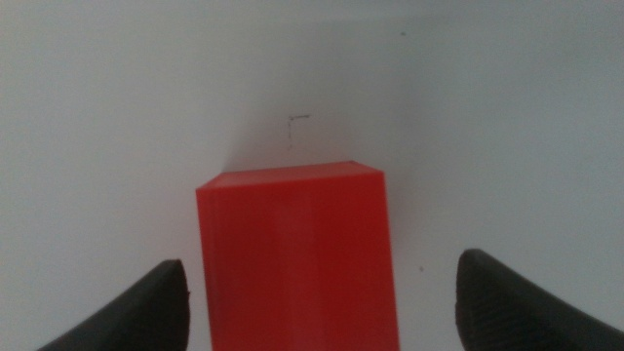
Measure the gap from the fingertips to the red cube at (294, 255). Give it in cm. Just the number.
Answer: 1.3
